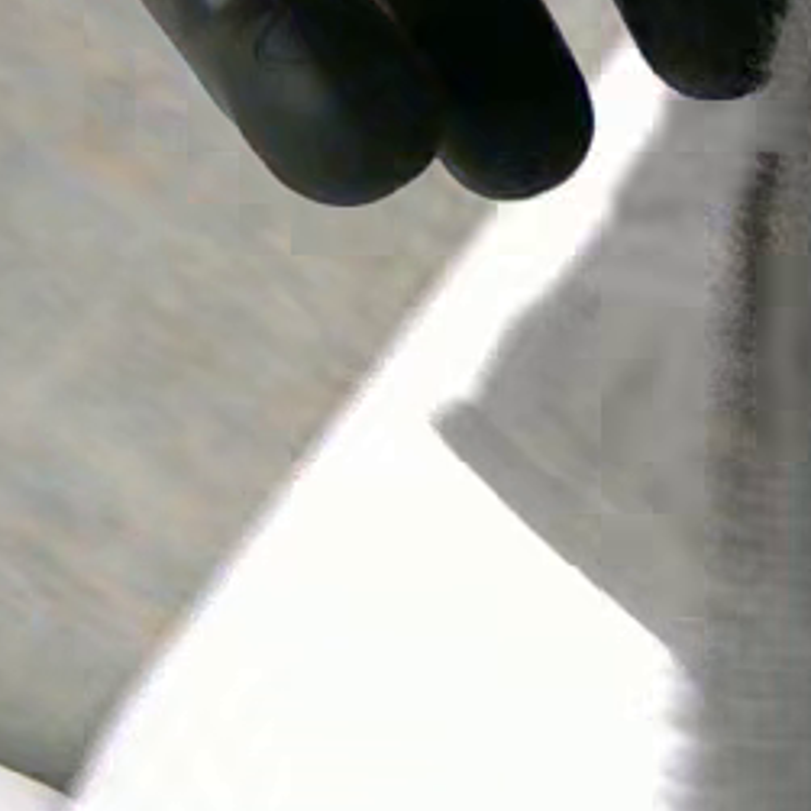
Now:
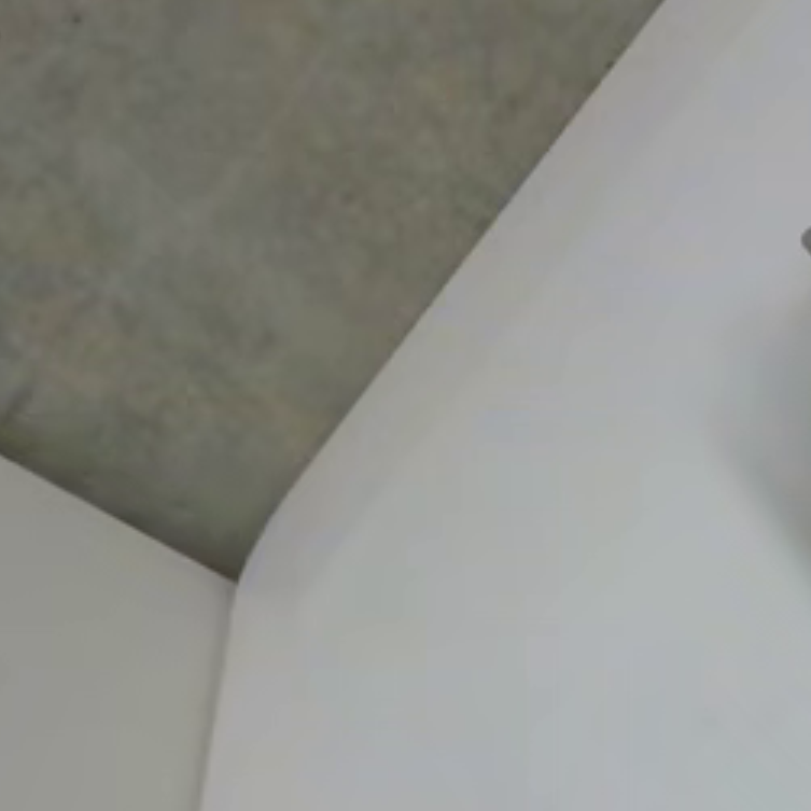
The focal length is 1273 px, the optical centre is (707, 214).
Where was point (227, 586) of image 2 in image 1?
[59, 798]
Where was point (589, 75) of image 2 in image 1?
[460, 228]
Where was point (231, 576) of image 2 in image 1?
[62, 789]
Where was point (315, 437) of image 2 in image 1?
[161, 625]
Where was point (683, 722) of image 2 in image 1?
out of view
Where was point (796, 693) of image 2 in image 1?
out of view
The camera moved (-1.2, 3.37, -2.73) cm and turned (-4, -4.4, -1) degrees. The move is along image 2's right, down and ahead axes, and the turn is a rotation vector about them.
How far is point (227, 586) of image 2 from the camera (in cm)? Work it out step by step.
Same point in image 1: (59, 798)
Lens distortion: too large to triangulate
Estimated depth ≈ 64.9 cm
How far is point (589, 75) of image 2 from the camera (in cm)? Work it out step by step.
Same point in image 1: (460, 228)
Lens distortion: small
Without the rotation = (460, 228) rotated by (4, 4.4, 1) degrees = (560, 136)
Shift in y = 136 − 75 = 61 px
Pixels from centre = 136 − 214 = -78 px
Depth = (focal length × move down − pixels from centre × move ahead) / shift = (1273 × 3.37 − (-78) × (-2.73)) / 61 = (4290.01 − 212.94) / 61 = 4077.07 / 61 = 66.8 cm
